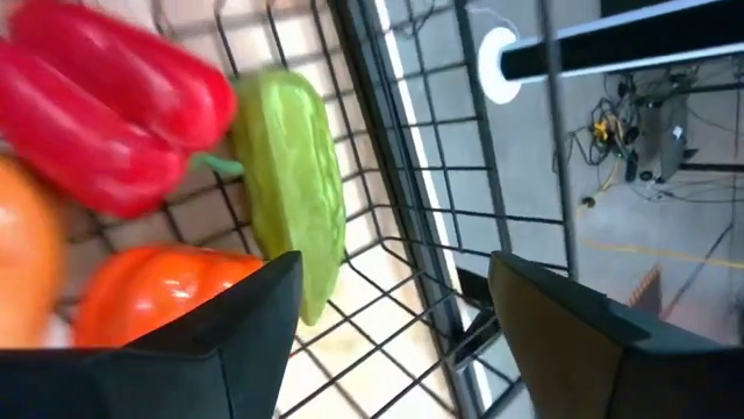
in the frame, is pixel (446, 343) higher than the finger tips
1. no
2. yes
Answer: 1
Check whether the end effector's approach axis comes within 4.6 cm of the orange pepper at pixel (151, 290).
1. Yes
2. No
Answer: 2
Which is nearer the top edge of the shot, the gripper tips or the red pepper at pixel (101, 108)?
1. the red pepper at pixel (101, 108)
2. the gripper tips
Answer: 1
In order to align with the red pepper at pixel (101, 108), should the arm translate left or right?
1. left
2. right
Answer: 1
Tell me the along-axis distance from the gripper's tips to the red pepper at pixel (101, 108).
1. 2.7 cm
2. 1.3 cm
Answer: 1
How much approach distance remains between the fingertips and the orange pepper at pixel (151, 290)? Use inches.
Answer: 0.6 in
